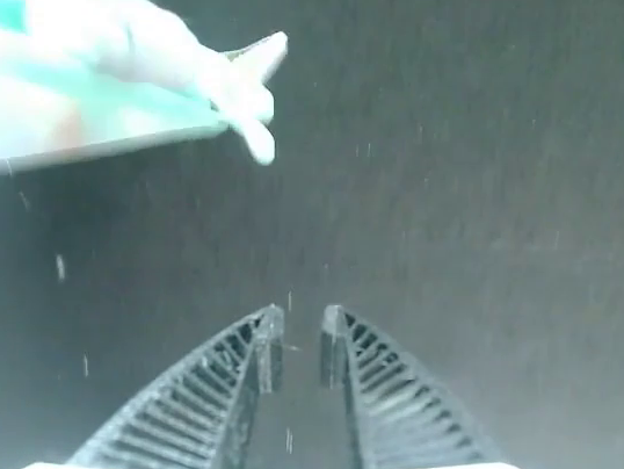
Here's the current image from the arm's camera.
<question>What's the distance to the spot at pixel (299, 343) from the camera position?
A) 14.3 centimeters B) 59.3 centimeters C) 29.1 centimeters D) 120.7 centimeters</question>
<answer>C) 29.1 centimeters</answer>
<question>So how far away from us is the spot at pixel (503, 7) in this picture?
A) 64.7 centimeters B) 29.8 centimeters C) 140.4 centimeters</question>
<answer>B) 29.8 centimeters</answer>
<question>Let me know the depth of the spot at pixel (610, 174).
A) 29.7 centimeters B) 46.5 centimeters</question>
<answer>A) 29.7 centimeters</answer>
<question>i need the depth for the spot at pixel (210, 34)
A) 14.3 centimeters B) 3.4 centimeters C) 7.0 centimeters D) 29.3 centimeters</question>
<answer>D) 29.3 centimeters</answer>
<question>What's the camera's distance to the spot at pixel (159, 294)?
A) 186.1 centimeters B) 29.1 centimeters C) 100.2 centimeters D) 54.0 centimeters</question>
<answer>B) 29.1 centimeters</answer>
<question>Estimate the camera's range to the spot at pixel (501, 431).
A) 29.1 centimeters B) 2.9 centimeters C) 6.3 centimeters D) 13.6 centimeters</question>
<answer>A) 29.1 centimeters</answer>
